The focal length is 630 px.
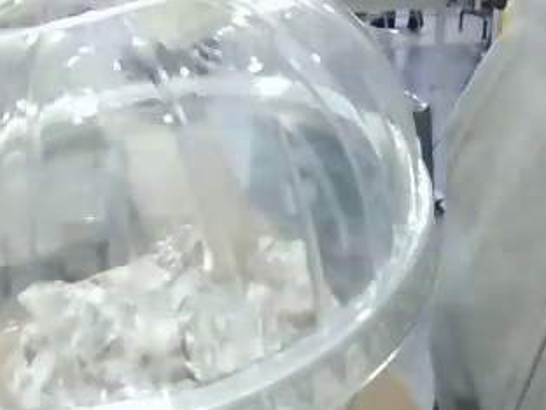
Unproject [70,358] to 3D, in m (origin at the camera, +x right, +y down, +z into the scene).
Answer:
(-0.024, 0.018, 0.071)

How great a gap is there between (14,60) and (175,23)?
0.072 feet

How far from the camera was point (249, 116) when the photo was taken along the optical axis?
0.080 meters

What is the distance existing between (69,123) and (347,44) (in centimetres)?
4.0

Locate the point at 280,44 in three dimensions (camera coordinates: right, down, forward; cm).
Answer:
(0.1, -2.2, 8.5)

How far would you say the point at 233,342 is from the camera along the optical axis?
7.2cm

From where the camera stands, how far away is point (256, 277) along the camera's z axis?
0.075 m

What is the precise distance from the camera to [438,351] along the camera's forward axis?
0.399m

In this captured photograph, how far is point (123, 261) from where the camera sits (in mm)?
74

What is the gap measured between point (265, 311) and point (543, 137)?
10.31 inches

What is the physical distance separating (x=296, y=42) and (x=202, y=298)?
1.48 inches

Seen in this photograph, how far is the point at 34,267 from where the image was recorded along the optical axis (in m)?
0.073

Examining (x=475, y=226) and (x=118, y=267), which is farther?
(x=475, y=226)

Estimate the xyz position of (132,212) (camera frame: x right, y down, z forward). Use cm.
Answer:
(-1.7, 0.1, 7.5)

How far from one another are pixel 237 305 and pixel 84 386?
20 millimetres

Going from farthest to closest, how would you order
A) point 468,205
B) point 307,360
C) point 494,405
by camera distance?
1. point 468,205
2. point 494,405
3. point 307,360

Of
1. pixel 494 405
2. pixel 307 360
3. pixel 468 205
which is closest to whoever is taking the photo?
pixel 307 360

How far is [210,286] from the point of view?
74 mm

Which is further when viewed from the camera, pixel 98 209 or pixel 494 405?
pixel 494 405

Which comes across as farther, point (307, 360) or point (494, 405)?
point (494, 405)

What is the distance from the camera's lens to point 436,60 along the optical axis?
14.121 ft

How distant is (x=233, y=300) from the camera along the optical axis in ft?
0.243
